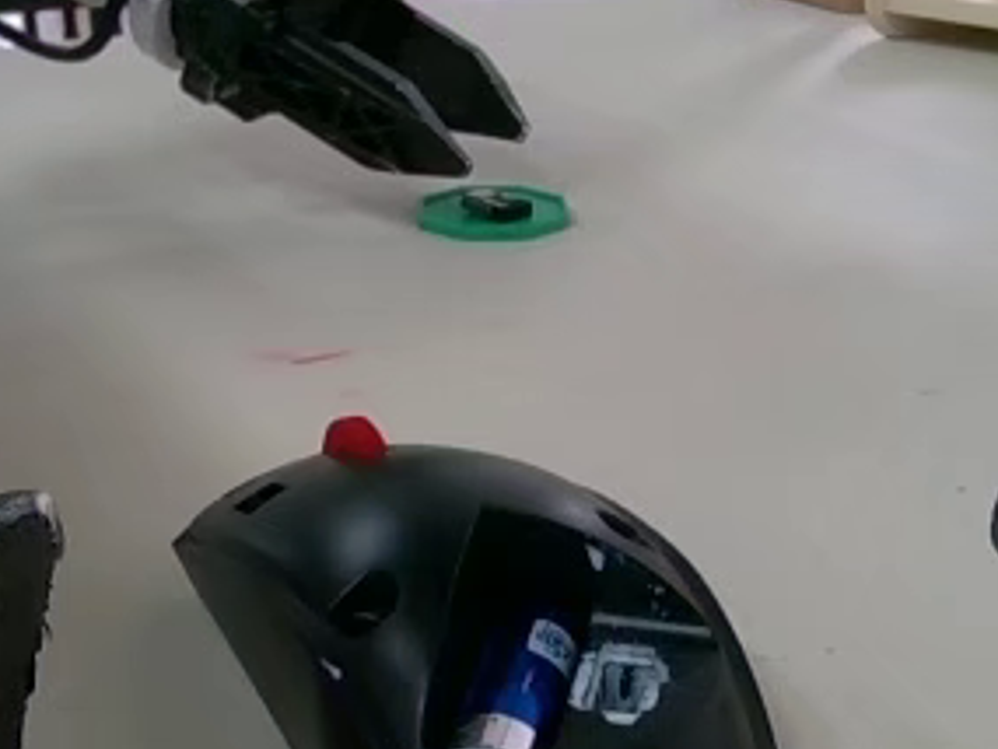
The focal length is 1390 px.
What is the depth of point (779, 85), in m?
0.651
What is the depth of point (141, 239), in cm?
42.3
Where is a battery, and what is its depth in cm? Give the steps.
Position in the image: (523, 684)
Edge pixels: (481, 681), (559, 712)
Span in pixels = sqrt((559 - 481)^2 + (712 - 681)^2) = 84 px
True span ≈ 1.1 cm
Distance = focal length * true span / span in pixels = 1390 * 1.1 / 84 = 18.2 cm
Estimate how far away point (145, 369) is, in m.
0.336
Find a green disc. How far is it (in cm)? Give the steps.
Position in the image: (477, 211)
Edge pixels: (421, 213), (569, 213)
Span in pixels = 569 - 421 = 148 px
True span ≈ 4.6 cm
Distance = focal length * true span / span in pixels = 1390 * 4.6 / 148 = 43.2 cm
